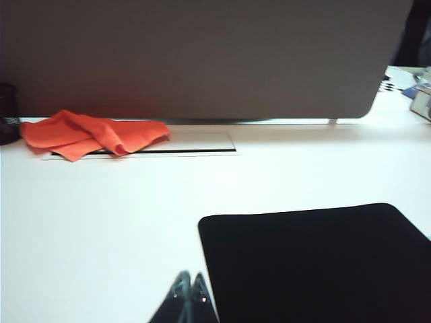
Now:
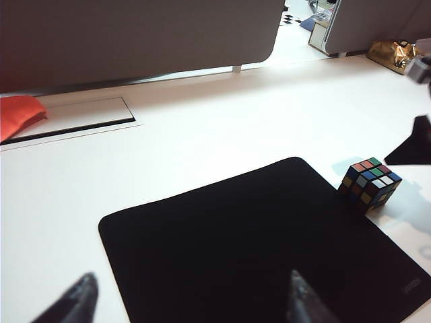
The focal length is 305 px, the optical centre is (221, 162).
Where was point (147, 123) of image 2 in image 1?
[245, 154]
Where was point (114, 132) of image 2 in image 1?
[218, 157]
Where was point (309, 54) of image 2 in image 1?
[409, 119]
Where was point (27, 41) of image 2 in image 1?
[168, 80]
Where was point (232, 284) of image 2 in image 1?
[313, 299]
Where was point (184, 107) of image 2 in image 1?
[279, 146]
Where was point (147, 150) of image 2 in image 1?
[244, 175]
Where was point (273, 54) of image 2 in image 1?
[370, 114]
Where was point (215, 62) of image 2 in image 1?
[312, 113]
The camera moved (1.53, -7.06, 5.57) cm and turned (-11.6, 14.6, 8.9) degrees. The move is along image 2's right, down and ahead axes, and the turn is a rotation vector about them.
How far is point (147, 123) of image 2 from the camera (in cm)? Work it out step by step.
Same point in image 1: (245, 154)
Lens distortion: small
Corrected for the turn = (245, 154) rotated by (11.6, -14.6, -8.9) degrees = (160, 93)
Disparity in y = 93 - 123 = -30 px
Pixels from centre = 93 - 162 = -69 px
Depth = (focal length * move down - pixels from centre * move ahead) / disparity = (305 * (-7.06) - (-69) * 5.57) / (-30) = (-2153.3 - (-384.33)) / (-30) = -1768.97 / (-30) = 59.0 cm
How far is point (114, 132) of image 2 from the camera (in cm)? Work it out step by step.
Same point in image 1: (218, 157)
Lens distortion: small
Corrected for the turn = (218, 157) rotated by (11.6, -14.6, -8.9) degrees = (131, 100)
Disparity in y = 100 - 132 = -32 px
Pixels from centre = 100 - 162 = -62 px
Depth = (focal length * move down - pixels from centre * move ahead) / disparity = (305 * (-7.06) - (-62) * 5.57) / (-32) = (-2153.3 - (-345.34)) / (-32) = -1807.96 / (-32) = 56.5 cm
